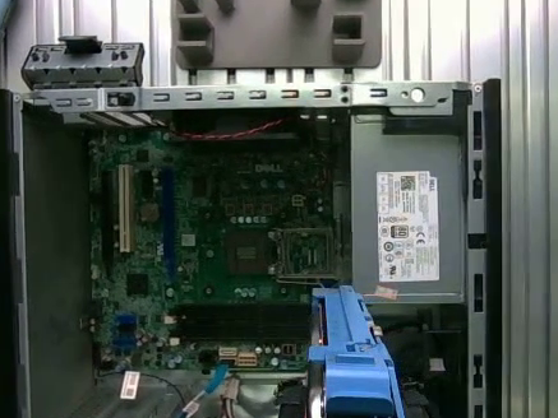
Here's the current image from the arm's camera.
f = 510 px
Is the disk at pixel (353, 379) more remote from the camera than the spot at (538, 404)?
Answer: no
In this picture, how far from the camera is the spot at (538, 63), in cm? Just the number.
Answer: 49.7
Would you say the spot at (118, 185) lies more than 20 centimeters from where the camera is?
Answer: yes
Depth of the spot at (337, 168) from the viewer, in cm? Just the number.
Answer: 49.3
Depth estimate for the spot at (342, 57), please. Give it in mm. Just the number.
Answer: 503
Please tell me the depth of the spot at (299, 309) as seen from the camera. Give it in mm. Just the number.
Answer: 495
